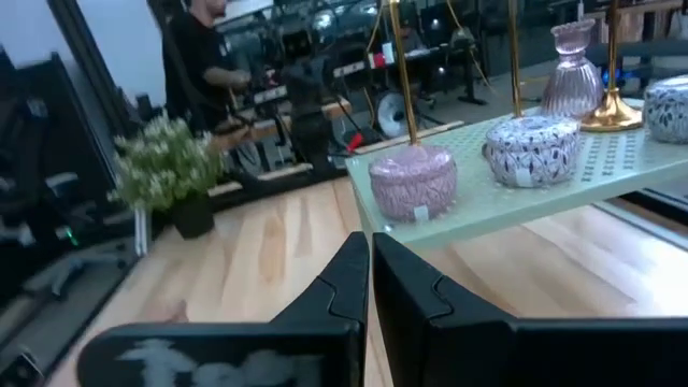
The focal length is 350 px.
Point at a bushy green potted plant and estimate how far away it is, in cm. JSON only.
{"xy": [167, 161], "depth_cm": 57.4}
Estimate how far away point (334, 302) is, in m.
0.064
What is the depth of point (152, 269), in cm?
58.2
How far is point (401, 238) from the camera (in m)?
0.235
